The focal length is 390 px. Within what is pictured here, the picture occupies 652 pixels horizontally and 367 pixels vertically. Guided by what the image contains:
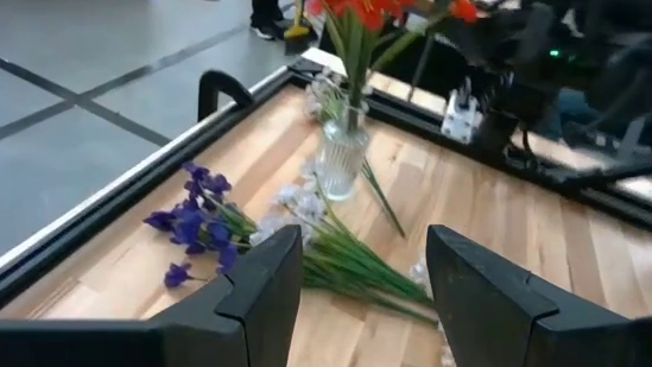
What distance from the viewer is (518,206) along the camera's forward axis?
1.888 ft

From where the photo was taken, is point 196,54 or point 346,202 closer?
point 346,202

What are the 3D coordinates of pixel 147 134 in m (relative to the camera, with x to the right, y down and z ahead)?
(-0.849, -0.233, 1.840)

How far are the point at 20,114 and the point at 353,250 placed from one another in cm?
200.9

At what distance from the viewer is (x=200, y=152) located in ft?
1.679

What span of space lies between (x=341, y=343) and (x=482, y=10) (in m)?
0.371

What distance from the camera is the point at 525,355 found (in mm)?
62

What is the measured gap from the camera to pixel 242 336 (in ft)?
0.184

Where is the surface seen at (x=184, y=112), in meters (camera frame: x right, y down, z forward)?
(-0.748, -0.378, 2.043)

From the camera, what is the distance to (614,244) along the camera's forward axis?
55.4cm

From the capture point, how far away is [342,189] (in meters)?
0.497

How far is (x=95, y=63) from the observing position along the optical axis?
220.4cm

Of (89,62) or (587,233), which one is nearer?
(587,233)

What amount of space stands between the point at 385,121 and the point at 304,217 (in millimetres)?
329

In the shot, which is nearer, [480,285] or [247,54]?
[480,285]

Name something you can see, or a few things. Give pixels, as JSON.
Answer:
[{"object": "clear vase", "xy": [342, 162]}]

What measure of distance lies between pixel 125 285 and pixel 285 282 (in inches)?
13.11

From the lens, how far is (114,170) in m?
1.633
